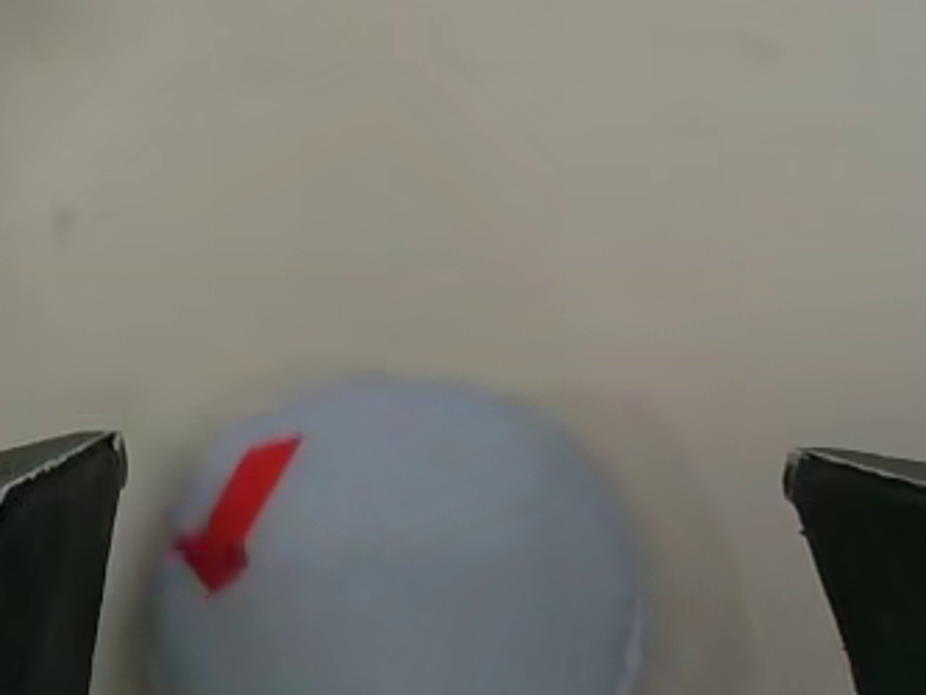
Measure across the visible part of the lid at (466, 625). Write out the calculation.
True span: about 4.5 cm
Endpoints: (150, 611), (645, 634)
Apparent span = sqrt((645 - 150)^2 + (634 - 611)^2) = 496 px
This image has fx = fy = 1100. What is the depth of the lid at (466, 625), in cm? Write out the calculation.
Distance from the camera = focal length * true span / apparent span = 1100 * 4.5 / 496 = 10.0 cm
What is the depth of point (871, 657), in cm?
8.6
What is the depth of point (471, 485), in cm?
10.3
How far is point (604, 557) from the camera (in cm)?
10.1
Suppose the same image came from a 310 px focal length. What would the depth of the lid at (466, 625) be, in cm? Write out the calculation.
Distance from the camera = focal length * true span / apparent span = 310 * 4.5 / 496 = 2.8 cm
